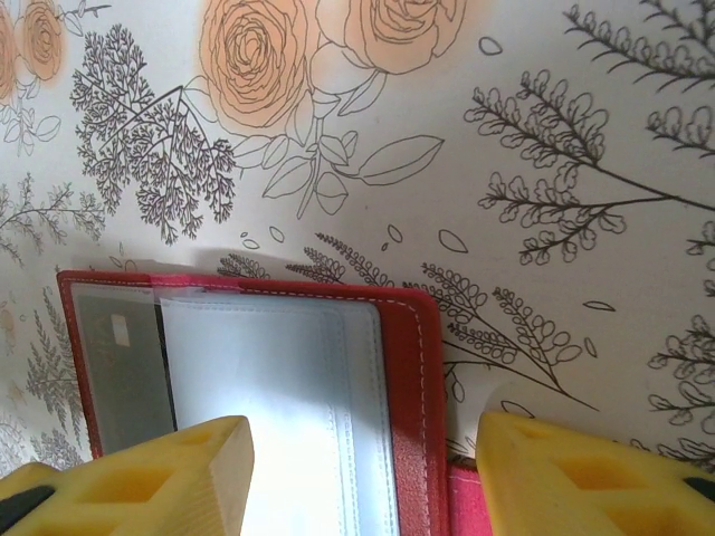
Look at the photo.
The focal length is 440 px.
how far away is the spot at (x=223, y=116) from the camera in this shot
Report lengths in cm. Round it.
The camera is 12 centimeters from the spot at (x=223, y=116).
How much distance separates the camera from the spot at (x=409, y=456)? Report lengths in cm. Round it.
Maybe 10 centimeters.
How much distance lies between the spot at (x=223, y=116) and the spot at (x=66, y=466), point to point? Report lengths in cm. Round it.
roughly 21 centimeters
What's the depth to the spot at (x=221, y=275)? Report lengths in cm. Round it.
It's about 13 centimeters away.
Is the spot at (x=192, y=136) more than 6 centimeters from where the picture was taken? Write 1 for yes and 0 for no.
1
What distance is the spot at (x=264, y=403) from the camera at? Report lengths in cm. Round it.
Maybe 12 centimeters.
